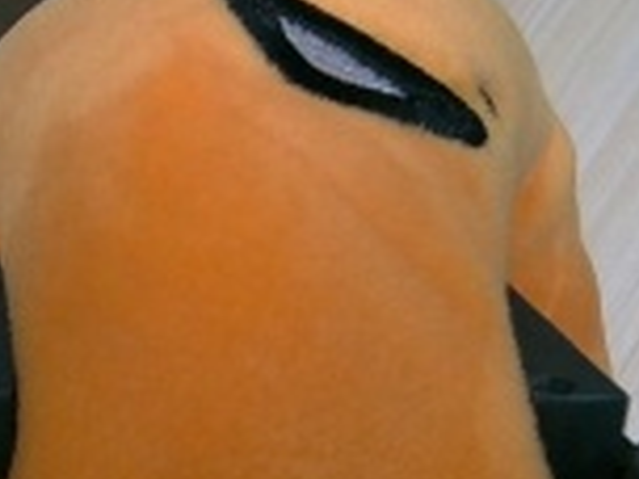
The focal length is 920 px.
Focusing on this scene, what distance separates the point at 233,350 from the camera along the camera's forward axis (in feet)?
0.241

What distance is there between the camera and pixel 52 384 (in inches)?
2.97

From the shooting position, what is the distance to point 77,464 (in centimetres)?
7.2

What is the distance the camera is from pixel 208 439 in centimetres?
7.1

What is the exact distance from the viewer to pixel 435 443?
0.244 ft

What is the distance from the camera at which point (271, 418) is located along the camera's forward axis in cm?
7.2

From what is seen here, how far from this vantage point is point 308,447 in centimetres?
7.2

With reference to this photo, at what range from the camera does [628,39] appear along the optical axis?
255 mm

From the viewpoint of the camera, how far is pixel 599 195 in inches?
9.05
